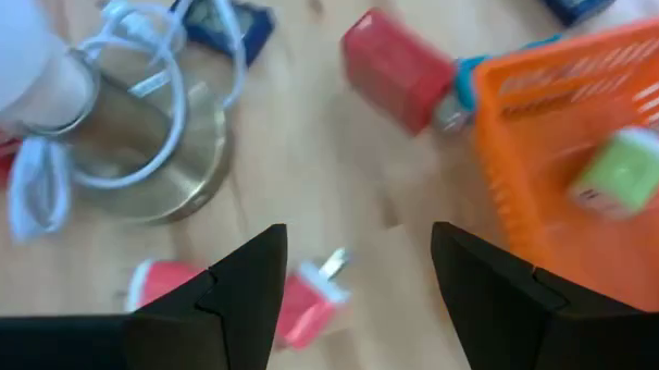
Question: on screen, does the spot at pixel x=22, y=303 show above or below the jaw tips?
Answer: below

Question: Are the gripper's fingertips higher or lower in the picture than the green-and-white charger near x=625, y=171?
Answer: lower

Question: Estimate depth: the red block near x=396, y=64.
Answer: 6.9 inches

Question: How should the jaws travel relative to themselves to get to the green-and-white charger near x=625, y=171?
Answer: 5.1 inches to the right, then 0.1 inches up, then 2.5 inches forward

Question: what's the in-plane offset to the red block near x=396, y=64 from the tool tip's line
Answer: 0.8 inches to the right, then 1.9 inches up

